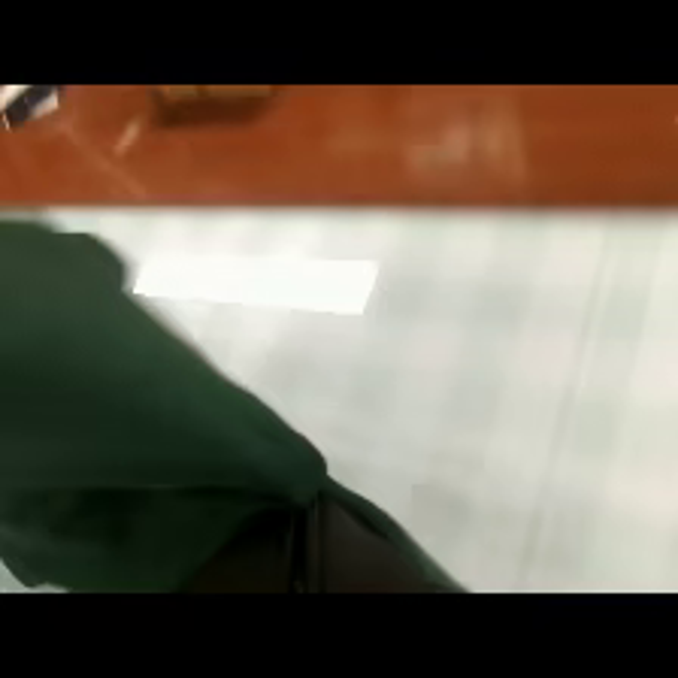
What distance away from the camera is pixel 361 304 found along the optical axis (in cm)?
56.2

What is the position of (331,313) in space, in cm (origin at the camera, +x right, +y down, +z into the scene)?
(3.1, -5.3, 57.0)

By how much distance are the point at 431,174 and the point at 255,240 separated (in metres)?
0.867

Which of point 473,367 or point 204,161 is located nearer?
point 473,367

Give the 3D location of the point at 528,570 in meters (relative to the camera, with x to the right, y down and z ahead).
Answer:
(0.140, 0.116, 0.416)

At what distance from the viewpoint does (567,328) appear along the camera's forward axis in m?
0.482

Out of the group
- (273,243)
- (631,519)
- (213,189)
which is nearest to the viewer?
(631,519)

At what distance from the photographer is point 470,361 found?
1.632ft

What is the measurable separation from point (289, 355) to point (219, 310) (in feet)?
0.309

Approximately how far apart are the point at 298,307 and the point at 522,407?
0.208 meters

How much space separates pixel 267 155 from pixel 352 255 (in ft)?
3.704

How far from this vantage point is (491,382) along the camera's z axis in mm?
483

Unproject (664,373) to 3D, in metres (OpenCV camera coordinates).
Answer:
(0.235, -0.002, 0.441)

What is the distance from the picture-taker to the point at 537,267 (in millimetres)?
515

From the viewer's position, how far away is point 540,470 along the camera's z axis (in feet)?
1.447

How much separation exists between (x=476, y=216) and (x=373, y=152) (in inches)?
39.56

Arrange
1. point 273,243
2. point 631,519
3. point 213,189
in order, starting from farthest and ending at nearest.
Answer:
point 213,189, point 273,243, point 631,519

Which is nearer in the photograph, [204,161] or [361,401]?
[361,401]

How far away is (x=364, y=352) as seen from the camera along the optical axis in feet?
1.762

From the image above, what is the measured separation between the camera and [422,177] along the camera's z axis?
55.61 inches

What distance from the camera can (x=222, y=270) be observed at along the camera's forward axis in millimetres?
646

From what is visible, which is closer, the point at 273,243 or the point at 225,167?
the point at 273,243

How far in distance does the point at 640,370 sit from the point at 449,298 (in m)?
0.144
